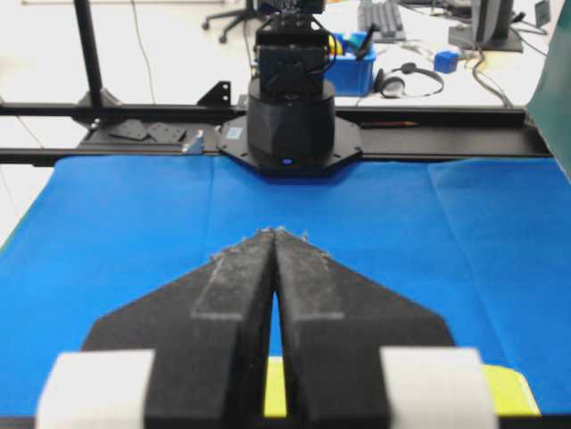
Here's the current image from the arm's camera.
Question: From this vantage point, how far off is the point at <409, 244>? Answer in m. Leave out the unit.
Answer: 0.649

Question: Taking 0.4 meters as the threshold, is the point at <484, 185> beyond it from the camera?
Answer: yes

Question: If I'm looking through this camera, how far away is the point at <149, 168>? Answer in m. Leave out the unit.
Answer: 0.785

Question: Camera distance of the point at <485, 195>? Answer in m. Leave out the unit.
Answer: 0.743

